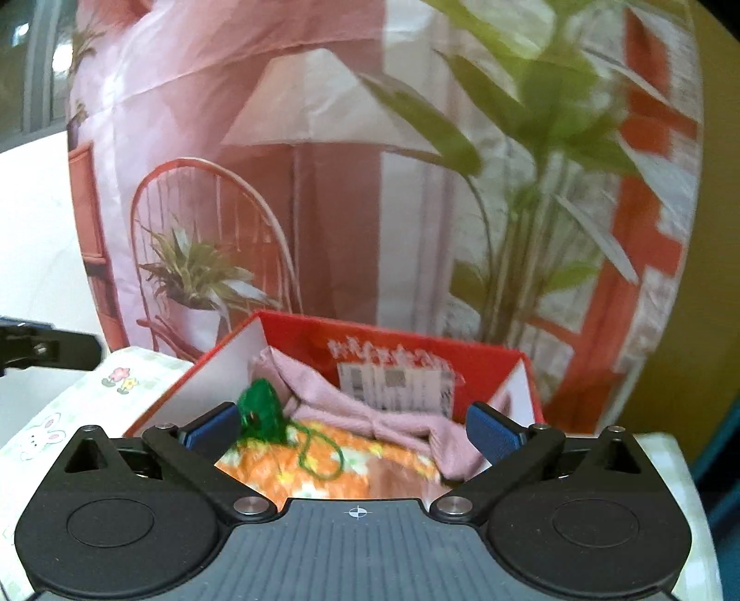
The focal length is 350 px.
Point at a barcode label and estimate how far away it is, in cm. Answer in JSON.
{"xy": [386, 389], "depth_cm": 39.4}
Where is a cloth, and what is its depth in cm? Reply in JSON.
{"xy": [306, 395], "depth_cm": 39.3}
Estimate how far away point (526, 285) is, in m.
0.402
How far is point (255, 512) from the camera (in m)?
0.055
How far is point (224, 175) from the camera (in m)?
0.443
